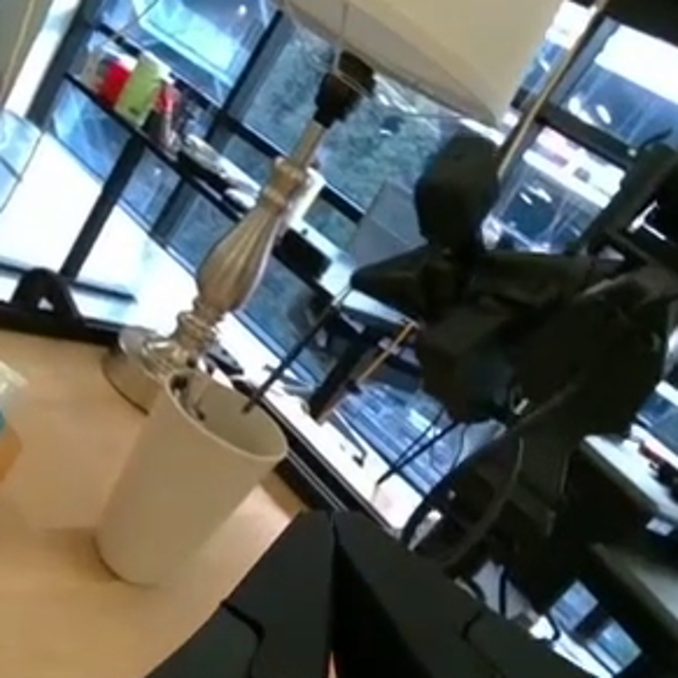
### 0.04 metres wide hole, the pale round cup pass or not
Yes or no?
no

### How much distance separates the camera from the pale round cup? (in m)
That's 0.429 metres.

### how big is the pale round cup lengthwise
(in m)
0.133 metres.

